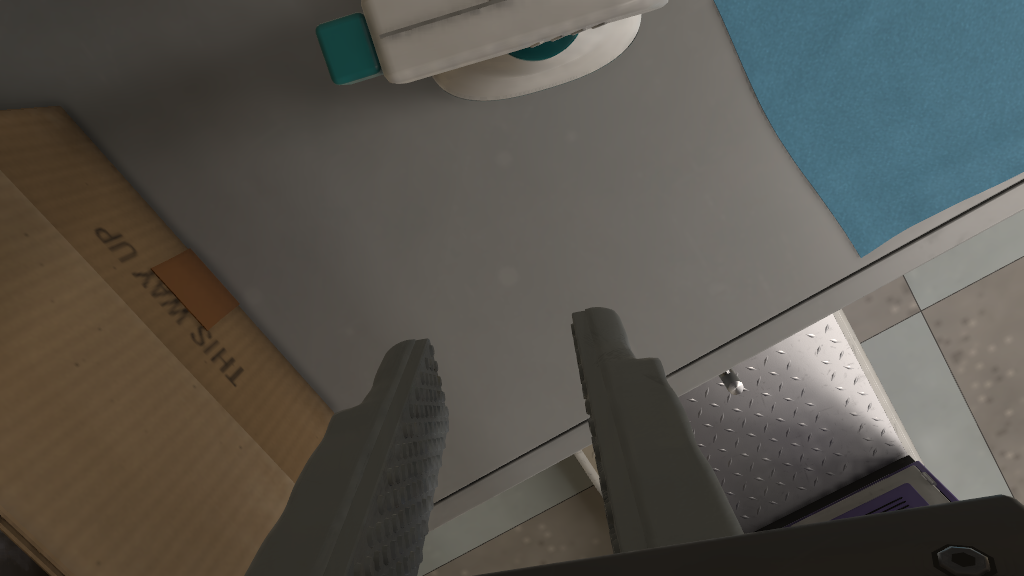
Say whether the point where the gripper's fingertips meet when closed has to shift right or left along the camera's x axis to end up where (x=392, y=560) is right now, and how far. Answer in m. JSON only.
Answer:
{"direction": "left", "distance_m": 0.018}

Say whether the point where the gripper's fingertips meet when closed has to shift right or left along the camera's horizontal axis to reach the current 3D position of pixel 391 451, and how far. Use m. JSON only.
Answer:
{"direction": "left", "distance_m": 0.020}

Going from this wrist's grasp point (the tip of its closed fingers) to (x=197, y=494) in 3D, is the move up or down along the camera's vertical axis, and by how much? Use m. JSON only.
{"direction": "down", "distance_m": 0.075}

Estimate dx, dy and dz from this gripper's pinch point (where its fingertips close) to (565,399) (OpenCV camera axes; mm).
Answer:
(38, 57, 325)

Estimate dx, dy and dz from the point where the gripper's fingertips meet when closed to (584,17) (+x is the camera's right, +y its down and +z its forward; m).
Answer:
(0.019, -0.090, 0.004)

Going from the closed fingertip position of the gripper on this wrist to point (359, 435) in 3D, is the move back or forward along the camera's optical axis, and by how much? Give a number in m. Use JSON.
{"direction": "back", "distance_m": 0.051}

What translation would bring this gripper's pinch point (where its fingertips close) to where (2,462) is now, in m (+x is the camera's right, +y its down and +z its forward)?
(-0.189, 0.045, 0.088)

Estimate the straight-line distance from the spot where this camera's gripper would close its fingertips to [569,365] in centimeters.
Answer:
32.2

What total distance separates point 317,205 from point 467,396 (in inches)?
6.45

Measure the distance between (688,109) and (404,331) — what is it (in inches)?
9.20

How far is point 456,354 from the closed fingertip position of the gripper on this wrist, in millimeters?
320

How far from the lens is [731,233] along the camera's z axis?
0.474 m

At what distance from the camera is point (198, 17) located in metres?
0.443

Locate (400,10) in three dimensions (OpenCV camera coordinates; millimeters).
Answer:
(-28, -70, 186)

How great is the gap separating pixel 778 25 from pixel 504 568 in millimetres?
1387

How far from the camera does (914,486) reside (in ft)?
3.929

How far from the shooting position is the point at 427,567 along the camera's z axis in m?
1.586

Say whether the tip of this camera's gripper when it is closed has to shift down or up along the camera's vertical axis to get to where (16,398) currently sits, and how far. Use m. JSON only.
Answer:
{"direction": "down", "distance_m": 0.024}

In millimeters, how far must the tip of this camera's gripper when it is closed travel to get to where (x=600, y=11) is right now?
94

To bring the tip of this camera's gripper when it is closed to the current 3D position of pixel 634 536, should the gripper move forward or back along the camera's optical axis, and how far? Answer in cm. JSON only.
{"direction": "back", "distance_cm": 9.2}
